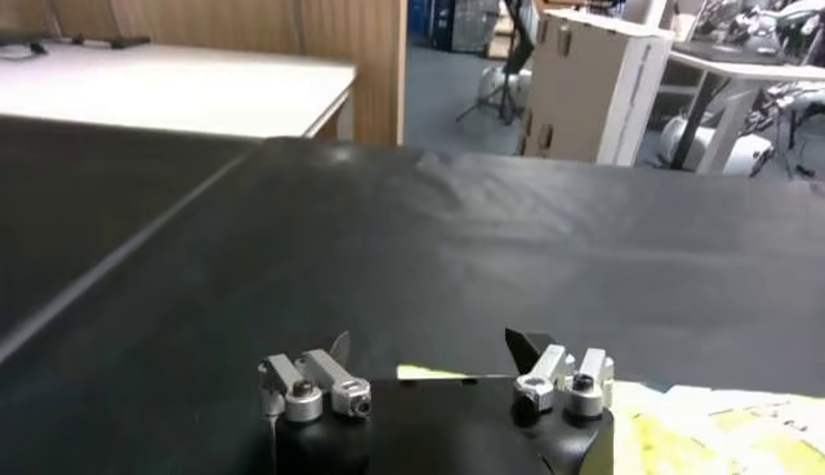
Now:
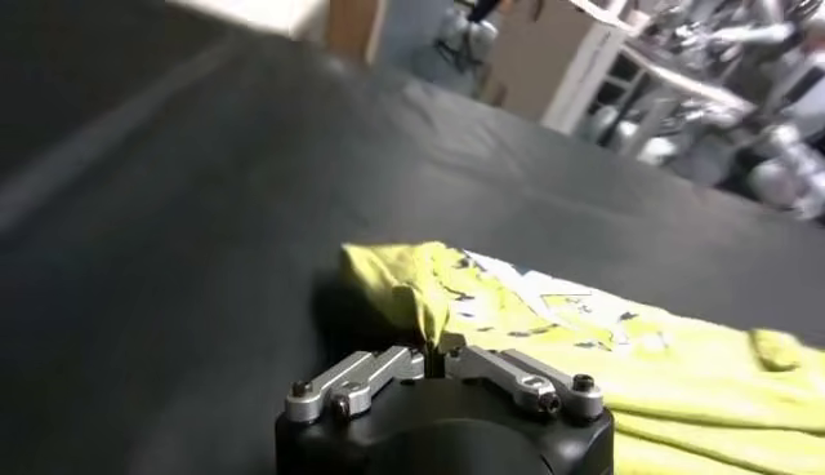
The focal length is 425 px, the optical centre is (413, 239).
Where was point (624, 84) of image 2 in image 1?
[688, 90]
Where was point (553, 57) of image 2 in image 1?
[595, 85]
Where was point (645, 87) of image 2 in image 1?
[713, 87]
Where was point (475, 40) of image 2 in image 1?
[515, 90]
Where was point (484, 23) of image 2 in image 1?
[521, 72]
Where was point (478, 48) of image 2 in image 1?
[520, 96]
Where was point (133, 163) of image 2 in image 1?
[93, 325]
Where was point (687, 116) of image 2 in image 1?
[779, 103]
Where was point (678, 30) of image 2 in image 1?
[738, 19]
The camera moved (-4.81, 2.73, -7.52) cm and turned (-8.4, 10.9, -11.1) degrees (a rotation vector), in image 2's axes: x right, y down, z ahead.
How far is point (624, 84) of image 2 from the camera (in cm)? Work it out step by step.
Same point in image 1: (688, 90)
Lens distortion: small
Without the rotation = (688, 90) rotated by (8.4, -10.9, 11.1) degrees = (623, 83)
Parallax in x = 623 - 624 = -1 px, too small to triangulate
Depth by eye ≈ 363.0 cm
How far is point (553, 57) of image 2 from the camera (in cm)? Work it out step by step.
Same point in image 1: (595, 85)
Lens distortion: small
Without the rotation = (595, 85) rotated by (8.4, -10.9, 11.1) degrees = (545, 55)
Parallax in x = 545 - 553 = -8 px, too small to triangulate
Depth by eye ≈ 123.9 cm
